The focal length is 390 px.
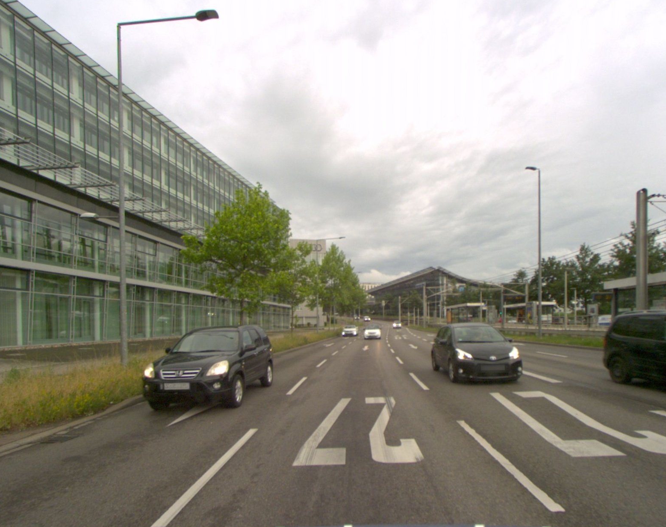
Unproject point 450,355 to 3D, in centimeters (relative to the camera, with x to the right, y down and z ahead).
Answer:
(309, 241, 982)

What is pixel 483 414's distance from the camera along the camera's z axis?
21.5 feet

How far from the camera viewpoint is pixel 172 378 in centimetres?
703

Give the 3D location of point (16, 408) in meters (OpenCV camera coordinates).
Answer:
(-5.52, 2.53, 6.68)

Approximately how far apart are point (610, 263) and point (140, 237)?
62.6 m

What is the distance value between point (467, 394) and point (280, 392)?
469 cm

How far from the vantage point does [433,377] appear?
36.6 feet

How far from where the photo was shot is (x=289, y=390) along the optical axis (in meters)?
10.0

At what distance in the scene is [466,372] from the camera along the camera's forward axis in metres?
9.31

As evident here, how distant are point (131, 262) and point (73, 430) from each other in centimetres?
2420

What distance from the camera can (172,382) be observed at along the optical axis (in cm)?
702

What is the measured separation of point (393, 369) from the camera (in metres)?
13.4

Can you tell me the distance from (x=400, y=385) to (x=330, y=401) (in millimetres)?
2470

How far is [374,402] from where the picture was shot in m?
8.02

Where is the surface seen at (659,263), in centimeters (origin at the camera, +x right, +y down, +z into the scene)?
(4156, 0, 4852)

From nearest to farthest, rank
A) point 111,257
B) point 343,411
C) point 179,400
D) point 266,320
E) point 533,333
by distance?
point 179,400
point 343,411
point 111,257
point 533,333
point 266,320

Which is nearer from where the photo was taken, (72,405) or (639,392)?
(72,405)

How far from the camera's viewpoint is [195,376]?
700 cm

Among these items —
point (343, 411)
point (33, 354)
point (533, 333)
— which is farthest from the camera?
point (533, 333)

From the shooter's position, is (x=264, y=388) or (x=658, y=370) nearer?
(x=658, y=370)

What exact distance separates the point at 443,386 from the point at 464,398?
66.9 inches

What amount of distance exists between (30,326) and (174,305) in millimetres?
13266

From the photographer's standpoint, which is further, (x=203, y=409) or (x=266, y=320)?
(x=266, y=320)
